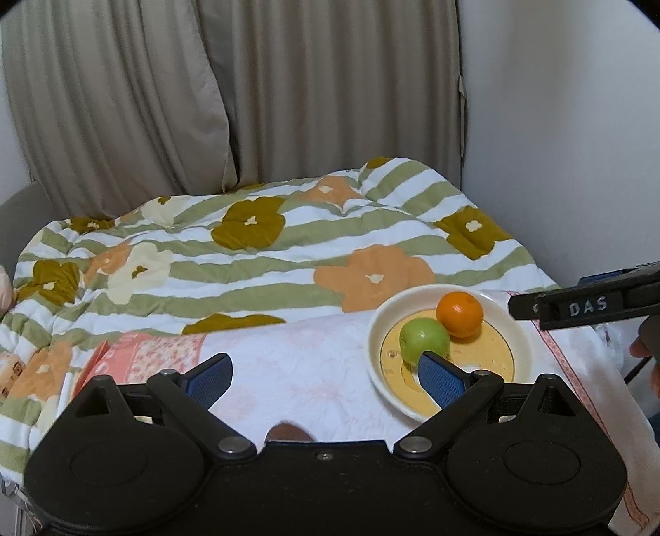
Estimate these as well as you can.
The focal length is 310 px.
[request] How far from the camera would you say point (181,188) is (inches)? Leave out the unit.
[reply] 47.8
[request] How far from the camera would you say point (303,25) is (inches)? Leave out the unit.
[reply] 34.8
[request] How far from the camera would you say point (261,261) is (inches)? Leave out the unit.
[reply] 32.3
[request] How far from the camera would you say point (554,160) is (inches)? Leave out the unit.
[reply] 27.8
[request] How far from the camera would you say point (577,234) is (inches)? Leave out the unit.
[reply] 27.1
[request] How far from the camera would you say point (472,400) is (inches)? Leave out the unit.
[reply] 3.2
